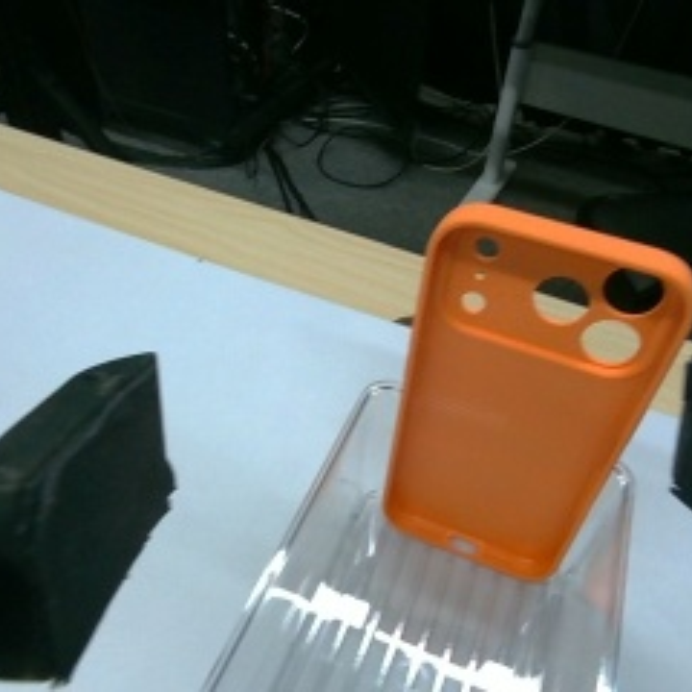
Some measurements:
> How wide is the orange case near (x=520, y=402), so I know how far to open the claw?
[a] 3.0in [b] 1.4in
a
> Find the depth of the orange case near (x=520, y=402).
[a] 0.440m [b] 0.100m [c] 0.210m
c
